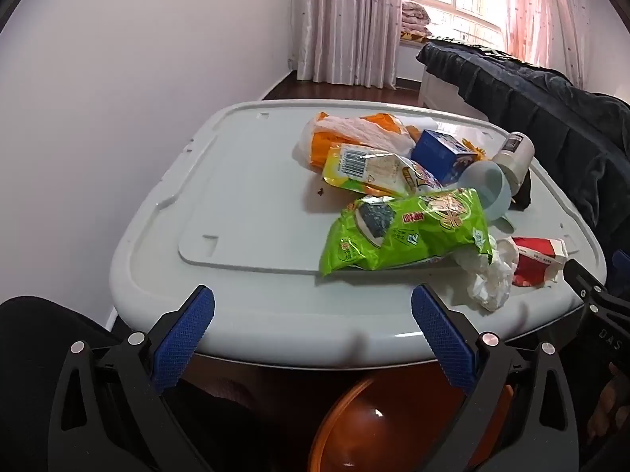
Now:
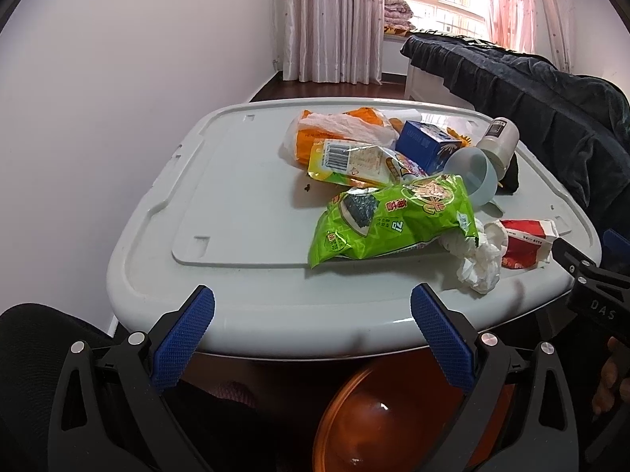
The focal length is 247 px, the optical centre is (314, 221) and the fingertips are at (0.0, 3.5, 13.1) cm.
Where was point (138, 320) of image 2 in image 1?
[140, 319]
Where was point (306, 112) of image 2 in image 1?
[322, 114]
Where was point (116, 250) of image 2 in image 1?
[121, 244]
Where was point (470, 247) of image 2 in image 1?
[482, 264]
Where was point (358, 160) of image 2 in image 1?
[375, 167]
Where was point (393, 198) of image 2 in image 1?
[410, 210]
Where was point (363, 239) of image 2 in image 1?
[377, 250]
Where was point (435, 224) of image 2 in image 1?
[450, 239]
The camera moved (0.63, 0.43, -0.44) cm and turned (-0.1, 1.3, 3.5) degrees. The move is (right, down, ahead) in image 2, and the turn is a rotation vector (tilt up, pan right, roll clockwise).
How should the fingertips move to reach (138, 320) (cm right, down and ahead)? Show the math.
Match in image 1: (140, 319)
Lens distortion: significant, but it mostly cancels in the depth
With the camera's turn undone = (140, 319) rotated by (0.1, -1.3, -3.5) degrees = (138, 331)
Shift in y = 331 - 320 = 11 px
Pixels from centre = 331 - 221 = 110 px
Depth = (focal length * move down - pixels from centre * move ahead) / shift = (247 * 0.43 - 110 * (-0.44)) / 11 = (106.21 - (-48.4)) / 11 = 154.61 / 11 = 14.1 cm
Right of the camera ~ -13.4 cm
Down from the camera ~ 7.7 cm
From the fingertips = (right, down, depth) - fingertips = (-13.4, 7.7, 14.1) - (0.0, 3.5, 13.1) = (-13.4, 4.2, 1.0) cm
Would the fingertips close on that exact spot? no
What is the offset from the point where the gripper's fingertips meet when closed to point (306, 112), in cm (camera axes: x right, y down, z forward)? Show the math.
Match in image 1: (322, 114)
Lens distortion: small
With the camera's turn undone = (322, 114) rotated by (0.1, -1.3, -3.5) degrees = (310, 113)
Shift in x = 310 - 306 = 4 px, too small to triangulate
Depth ~ 29.3 cm
Right of the camera ~ -1.0 cm
Down from the camera ~ -13.8 cm
From the fingertips = (right, down, depth) - fingertips = (-1.0, -13.8, 29.3) - (0.0, 3.5, 13.1) = (-1.0, -17.3, 16.2) cm
Would the fingertips close on that exact spot? no
